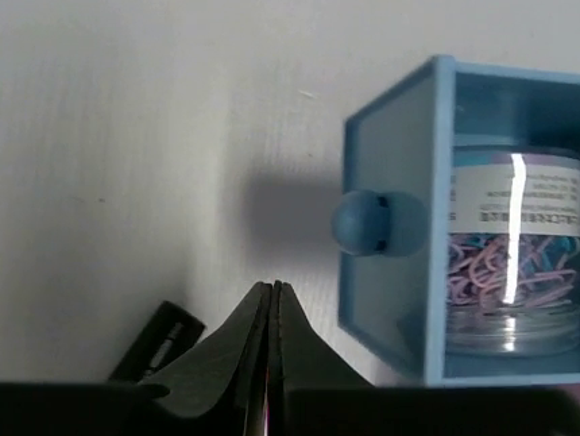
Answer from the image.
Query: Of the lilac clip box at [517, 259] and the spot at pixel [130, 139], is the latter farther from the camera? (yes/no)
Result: Yes.
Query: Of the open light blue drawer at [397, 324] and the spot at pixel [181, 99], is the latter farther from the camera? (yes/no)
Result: Yes.
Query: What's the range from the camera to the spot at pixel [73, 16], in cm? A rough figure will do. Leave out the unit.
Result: 25
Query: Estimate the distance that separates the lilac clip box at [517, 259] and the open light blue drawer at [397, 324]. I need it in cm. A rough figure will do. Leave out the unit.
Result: 4
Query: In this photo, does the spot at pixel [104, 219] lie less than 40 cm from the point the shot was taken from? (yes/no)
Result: Yes.
